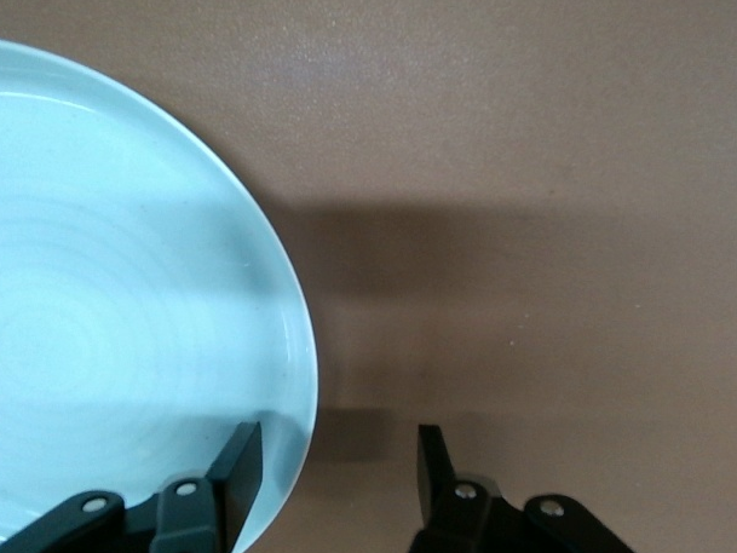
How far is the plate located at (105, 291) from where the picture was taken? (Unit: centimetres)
15.1 cm, roughly.
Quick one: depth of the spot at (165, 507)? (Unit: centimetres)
It's 10.6 cm away.
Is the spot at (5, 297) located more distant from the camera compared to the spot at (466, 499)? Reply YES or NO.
YES
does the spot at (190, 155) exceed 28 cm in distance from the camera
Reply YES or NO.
NO
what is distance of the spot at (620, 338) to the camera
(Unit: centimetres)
I'd estimate 15.6 cm.
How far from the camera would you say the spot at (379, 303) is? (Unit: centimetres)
Maybe 15.4 cm.
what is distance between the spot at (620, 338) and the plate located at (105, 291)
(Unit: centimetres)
Roughly 17.1 cm in a straight line.
